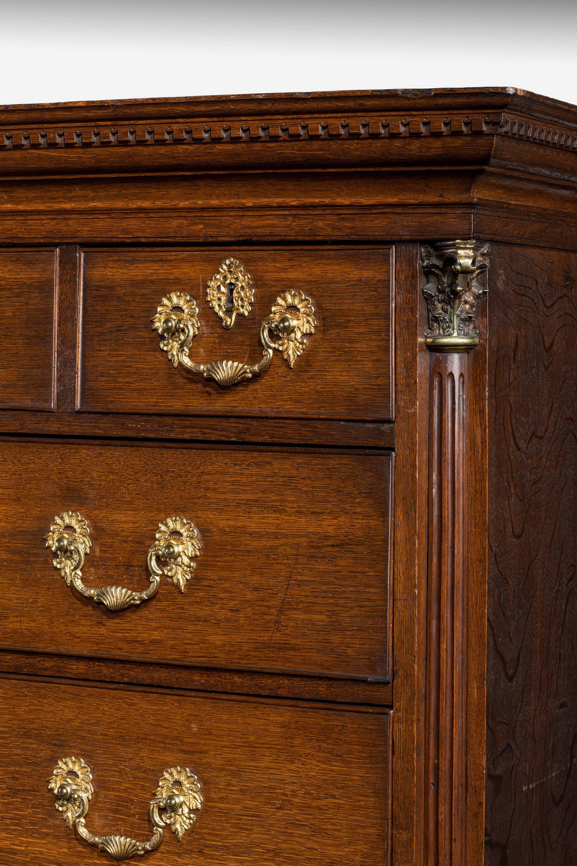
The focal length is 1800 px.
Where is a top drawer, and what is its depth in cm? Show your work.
Pixel: (273, 392)
Edge pixels: (80, 330), (390, 335)
Apparent size = √((390 − 80)² + (335 − 330)²) = 310 px
Physical size ≈ 27.0 cm
Distance = focal length × physical size / apparent size = 1800 × 27.0 / 310 = 156.8 cm
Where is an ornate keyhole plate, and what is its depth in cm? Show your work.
Pixel: (230, 292)
Edge pixels: (227, 329), (231, 258)
Apparent size = √((231 − 227)² + (329 − 258)²) = 71 px
Physical size ≈ 6.2 cm
Distance = focal length × physical size / apparent size = 1800 × 6.2 / 71 = 157.2 cm
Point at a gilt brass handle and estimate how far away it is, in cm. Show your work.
Pixel: (277, 325)
Edge pixels: (152, 326), (315, 323)
Apparent size = √((315 − 152)² + (326 − 323)²) = 163 px
Physical size ≈ 14.2 cm
Distance = focal length × physical size / apparent size = 1800 × 14.2 / 163 = 156.8 cm
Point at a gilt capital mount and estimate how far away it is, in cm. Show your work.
Pixel: (453, 293)
Edge pixels: (450, 352), (456, 241)
Apparent size = √((456 − 450)² + (352 − 241)²) = 111 px
Physical size ≈ 9.4 cm
Distance = focal length × physical size / apparent size = 1800 × 9.4 / 111 = 152.4 cm
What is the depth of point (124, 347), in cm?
161.0
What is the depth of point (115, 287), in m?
1.612
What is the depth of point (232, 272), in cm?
157.5
